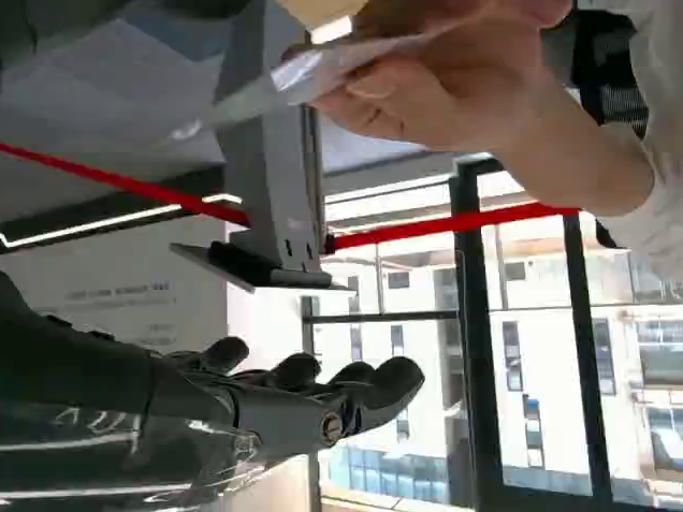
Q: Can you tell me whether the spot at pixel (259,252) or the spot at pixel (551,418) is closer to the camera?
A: the spot at pixel (259,252)
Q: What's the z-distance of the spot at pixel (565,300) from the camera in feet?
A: 10.4 ft
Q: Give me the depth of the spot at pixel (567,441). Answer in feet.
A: 10.1 ft
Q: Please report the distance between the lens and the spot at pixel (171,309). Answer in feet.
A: 9.5 ft
